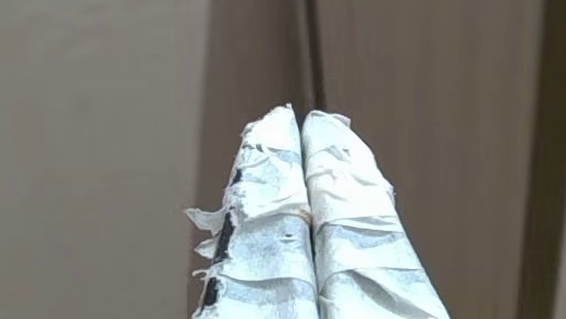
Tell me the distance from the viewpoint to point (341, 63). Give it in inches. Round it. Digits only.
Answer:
31
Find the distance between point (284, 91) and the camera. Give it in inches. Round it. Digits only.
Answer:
33
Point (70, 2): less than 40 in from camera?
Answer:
Yep.
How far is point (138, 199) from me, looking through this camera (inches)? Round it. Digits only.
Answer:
27
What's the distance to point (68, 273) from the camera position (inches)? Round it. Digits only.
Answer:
25
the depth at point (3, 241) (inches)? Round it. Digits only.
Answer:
23
